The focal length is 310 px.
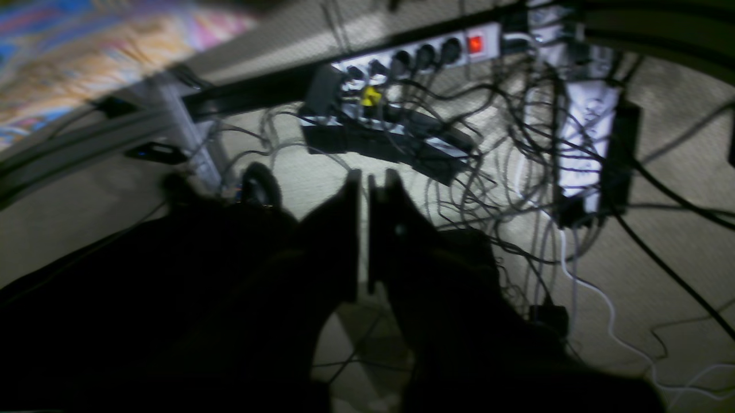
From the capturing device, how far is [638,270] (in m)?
0.992

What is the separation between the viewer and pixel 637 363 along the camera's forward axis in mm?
1143

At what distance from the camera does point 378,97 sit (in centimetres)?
86.4

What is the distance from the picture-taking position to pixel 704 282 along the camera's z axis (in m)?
0.953

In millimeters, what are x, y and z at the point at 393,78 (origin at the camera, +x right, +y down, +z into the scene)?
(53, -347, 821)

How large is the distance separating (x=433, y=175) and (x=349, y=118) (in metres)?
0.299

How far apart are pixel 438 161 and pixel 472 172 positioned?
111 mm

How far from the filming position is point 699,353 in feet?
3.481

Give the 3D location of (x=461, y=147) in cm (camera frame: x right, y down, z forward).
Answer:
(25.1, -17.9, 89.2)

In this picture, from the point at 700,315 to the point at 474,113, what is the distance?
1020 mm

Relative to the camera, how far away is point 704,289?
0.964m

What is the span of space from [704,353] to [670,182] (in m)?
0.682

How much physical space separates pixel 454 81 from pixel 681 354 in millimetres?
1243

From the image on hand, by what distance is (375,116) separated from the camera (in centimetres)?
89.3

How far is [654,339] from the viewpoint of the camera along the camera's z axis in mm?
1082

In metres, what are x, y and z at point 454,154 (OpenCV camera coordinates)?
(0.231, -0.161, 0.891)

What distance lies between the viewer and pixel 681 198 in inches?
34.16

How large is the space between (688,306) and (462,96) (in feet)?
3.341
